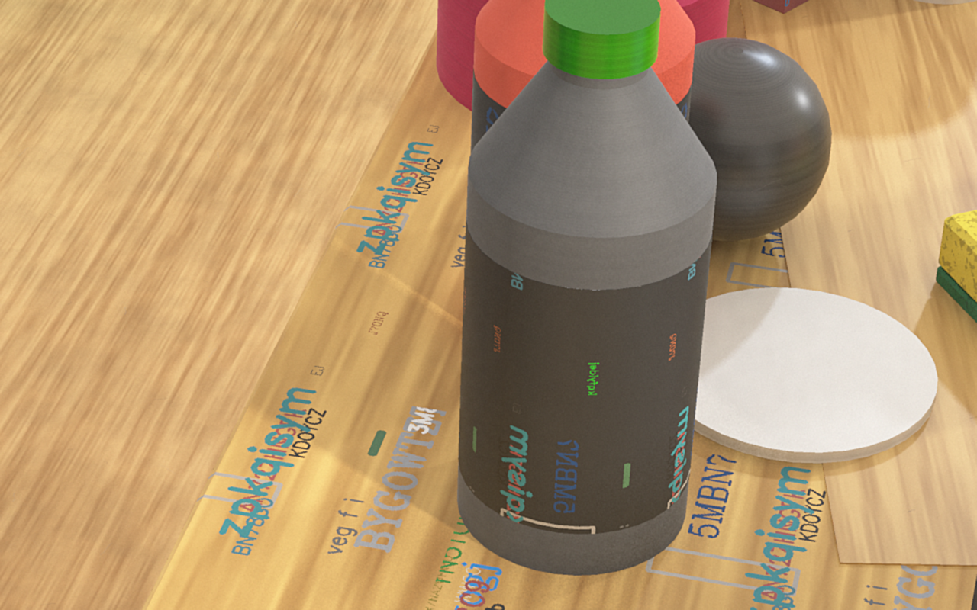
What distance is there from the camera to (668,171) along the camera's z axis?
0.712 meters

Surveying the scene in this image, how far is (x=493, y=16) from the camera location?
0.815m

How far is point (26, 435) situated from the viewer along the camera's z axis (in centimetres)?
206.0

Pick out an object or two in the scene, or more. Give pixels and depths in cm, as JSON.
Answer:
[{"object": "bottle", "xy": [584, 303], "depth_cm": 71.7}]

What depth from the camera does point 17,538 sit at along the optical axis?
6.427 ft

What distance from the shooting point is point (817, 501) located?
0.801 metres

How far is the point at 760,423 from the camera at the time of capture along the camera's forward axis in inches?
32.41

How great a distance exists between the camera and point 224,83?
2.505m

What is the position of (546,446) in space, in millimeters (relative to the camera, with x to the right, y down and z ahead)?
(16, 38, 745)

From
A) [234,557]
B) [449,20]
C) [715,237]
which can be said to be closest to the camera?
[234,557]

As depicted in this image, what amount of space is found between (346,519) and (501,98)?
0.133 m

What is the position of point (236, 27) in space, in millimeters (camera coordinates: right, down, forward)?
(-238, -263, 2594)

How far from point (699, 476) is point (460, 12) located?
0.231 m

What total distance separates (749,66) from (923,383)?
11.8cm

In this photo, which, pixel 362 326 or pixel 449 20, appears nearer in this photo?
pixel 362 326

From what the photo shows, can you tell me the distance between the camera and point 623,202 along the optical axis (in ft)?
2.317

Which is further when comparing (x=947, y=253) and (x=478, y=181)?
(x=947, y=253)

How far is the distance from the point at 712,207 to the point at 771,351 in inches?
5.31
